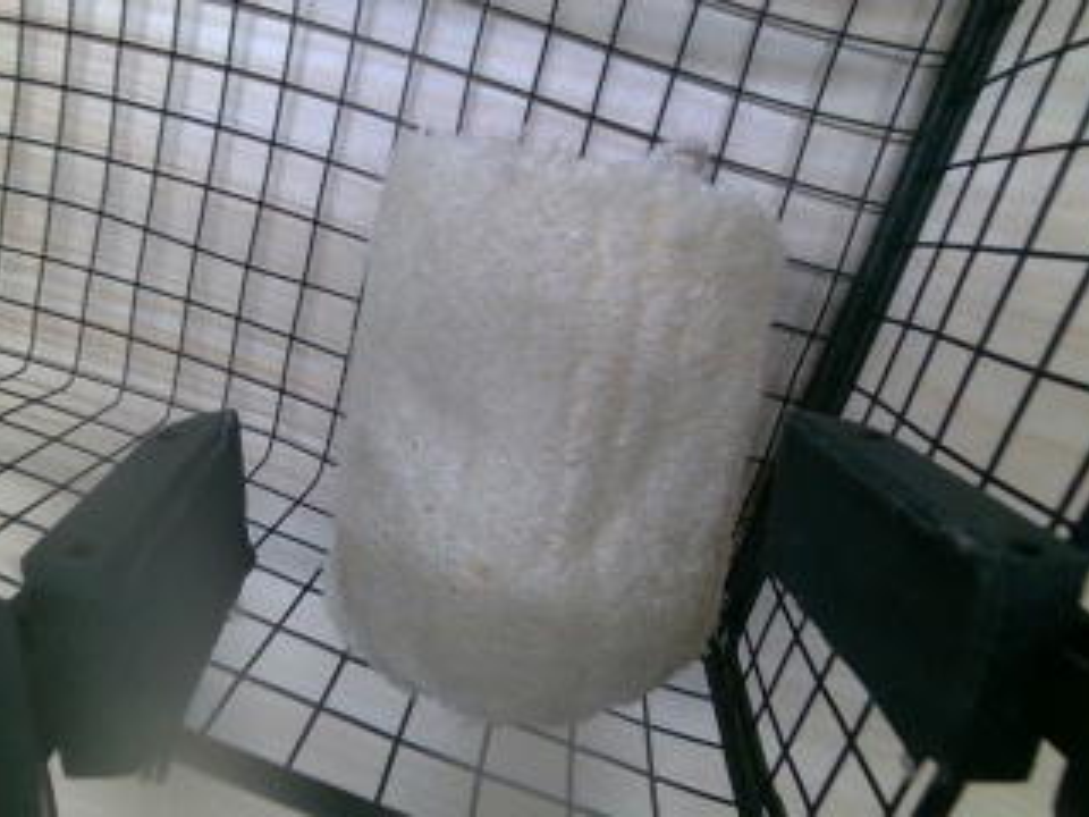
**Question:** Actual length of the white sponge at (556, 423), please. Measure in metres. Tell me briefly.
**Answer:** Maybe 0.074 m.

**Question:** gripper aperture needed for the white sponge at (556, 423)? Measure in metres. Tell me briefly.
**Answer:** Around 0.048 m, I'd say.

